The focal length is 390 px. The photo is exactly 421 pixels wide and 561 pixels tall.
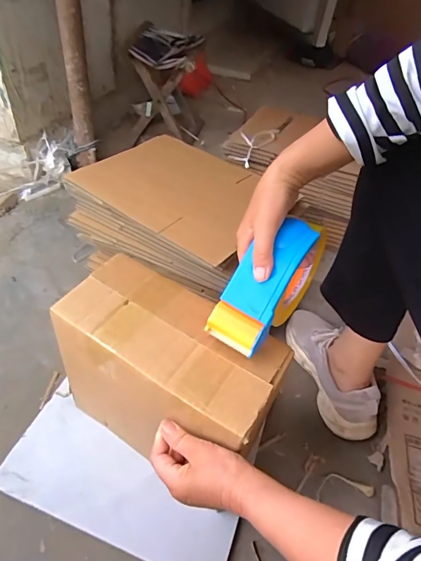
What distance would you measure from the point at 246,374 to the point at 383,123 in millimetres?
281

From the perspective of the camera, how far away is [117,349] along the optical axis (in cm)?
41.6

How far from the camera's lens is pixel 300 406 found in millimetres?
665

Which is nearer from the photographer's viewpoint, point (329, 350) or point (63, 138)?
point (329, 350)

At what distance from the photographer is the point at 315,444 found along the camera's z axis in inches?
24.17

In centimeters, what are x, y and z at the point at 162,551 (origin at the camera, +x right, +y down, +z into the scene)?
(-6.1, 34.1, 49.0)

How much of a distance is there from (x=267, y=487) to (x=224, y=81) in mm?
1548

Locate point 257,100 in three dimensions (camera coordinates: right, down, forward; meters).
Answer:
(0.189, -0.722, 1.559)

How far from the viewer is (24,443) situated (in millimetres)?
560

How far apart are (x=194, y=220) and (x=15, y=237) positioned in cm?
43.8

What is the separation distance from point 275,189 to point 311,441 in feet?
1.38

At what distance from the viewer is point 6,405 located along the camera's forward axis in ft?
2.01

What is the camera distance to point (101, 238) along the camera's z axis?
2.542 feet

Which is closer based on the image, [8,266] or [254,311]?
[254,311]

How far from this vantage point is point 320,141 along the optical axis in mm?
398

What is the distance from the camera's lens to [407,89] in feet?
1.15

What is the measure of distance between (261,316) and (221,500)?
0.585 feet

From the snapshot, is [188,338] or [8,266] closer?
[188,338]

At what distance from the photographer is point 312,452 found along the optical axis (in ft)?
1.99

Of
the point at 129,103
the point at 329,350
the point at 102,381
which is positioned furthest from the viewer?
the point at 129,103

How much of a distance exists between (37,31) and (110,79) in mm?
263

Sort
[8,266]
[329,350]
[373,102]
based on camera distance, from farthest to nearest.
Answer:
[8,266]
[329,350]
[373,102]

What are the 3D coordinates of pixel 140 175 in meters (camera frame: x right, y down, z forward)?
(-0.139, -0.209, 0.775)
